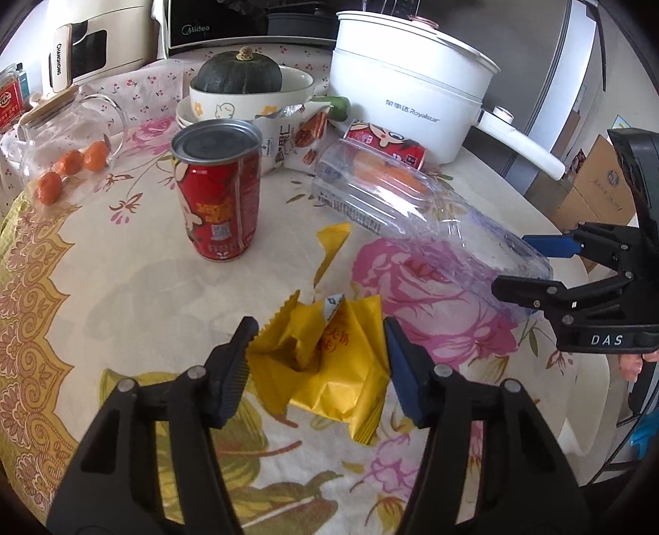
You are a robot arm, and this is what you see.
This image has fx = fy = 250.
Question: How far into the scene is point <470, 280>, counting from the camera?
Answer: Roughly 172 millimetres.

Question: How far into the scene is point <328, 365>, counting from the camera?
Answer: Roughly 98 millimetres.

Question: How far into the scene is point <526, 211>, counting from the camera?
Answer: Roughly 304 millimetres.

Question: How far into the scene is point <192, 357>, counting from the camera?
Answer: Roughly 127 millimetres.

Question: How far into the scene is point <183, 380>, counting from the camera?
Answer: Roughly 68 millimetres.

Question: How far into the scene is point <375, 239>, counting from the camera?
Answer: Roughly 205 millimetres.

